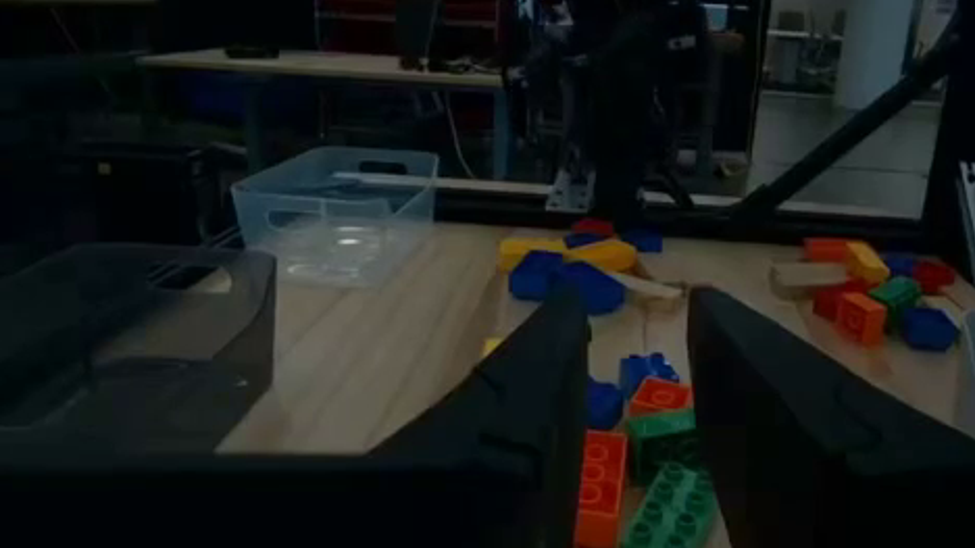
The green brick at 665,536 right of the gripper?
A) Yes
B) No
A
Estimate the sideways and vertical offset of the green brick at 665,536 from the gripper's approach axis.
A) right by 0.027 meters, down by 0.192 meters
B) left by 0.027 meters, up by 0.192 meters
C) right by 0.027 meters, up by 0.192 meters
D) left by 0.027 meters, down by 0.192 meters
A
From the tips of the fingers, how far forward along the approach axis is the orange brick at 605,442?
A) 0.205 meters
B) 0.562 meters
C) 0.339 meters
A
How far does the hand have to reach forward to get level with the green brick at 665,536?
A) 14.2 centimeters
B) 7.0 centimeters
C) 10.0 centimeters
A
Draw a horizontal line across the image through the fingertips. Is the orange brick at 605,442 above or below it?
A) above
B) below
B
